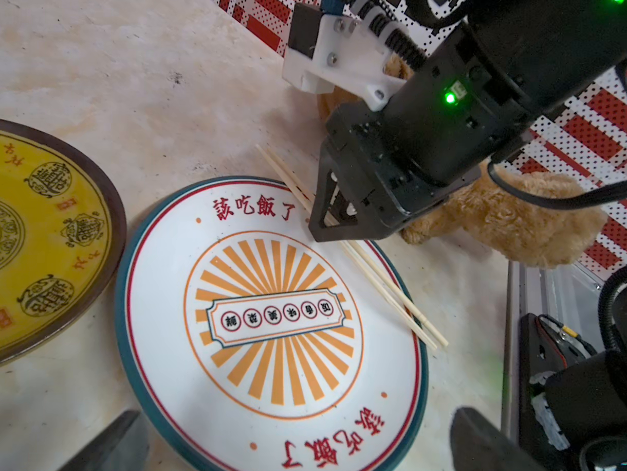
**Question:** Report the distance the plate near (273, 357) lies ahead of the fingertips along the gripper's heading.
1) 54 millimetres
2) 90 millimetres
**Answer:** 2

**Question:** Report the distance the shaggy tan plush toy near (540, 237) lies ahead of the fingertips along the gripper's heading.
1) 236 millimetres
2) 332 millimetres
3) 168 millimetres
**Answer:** 3

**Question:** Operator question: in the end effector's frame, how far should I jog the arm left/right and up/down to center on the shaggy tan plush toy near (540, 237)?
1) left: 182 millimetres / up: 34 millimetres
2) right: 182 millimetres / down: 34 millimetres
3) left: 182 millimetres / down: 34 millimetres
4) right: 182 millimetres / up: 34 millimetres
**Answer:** 2

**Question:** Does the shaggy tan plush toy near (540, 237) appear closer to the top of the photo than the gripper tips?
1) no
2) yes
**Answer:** 2

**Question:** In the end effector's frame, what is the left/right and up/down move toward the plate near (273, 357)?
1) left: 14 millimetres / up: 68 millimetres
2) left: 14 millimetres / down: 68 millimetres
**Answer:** 2

